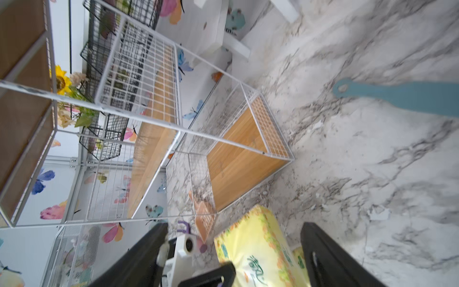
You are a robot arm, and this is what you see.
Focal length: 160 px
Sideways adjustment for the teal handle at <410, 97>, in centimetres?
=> For the teal handle at <410, 97>: 24.2 cm to the right.
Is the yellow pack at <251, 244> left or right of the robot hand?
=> From what I can see, right.
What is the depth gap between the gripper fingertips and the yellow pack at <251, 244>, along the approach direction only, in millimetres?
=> Around 61 mm to go.
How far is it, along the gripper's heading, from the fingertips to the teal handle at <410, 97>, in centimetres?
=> Around 16.0 cm to go.
